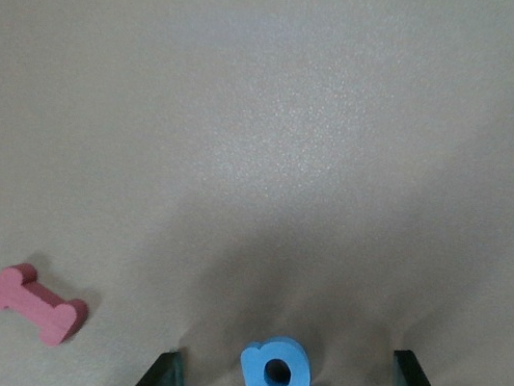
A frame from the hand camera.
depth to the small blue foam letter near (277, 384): 0.150 metres
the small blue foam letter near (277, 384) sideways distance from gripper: 0.003 metres left
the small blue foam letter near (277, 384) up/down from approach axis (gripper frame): 0.002 metres down
